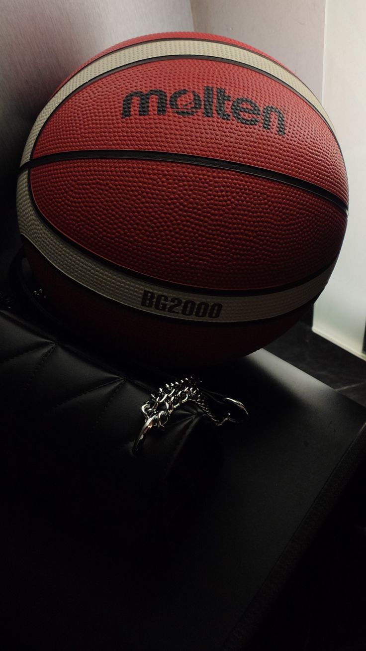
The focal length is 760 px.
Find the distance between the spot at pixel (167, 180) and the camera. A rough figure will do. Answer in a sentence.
It's roughly 52 cm from the lens.
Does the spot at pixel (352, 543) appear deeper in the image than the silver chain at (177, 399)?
yes
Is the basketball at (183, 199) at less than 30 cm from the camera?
no
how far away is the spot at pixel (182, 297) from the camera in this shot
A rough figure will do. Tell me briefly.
Looks like 54 cm.
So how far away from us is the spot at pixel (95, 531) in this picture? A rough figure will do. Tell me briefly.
Approximately 57 cm.
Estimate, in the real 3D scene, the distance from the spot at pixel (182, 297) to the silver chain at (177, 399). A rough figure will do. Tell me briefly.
Just about 7 cm.
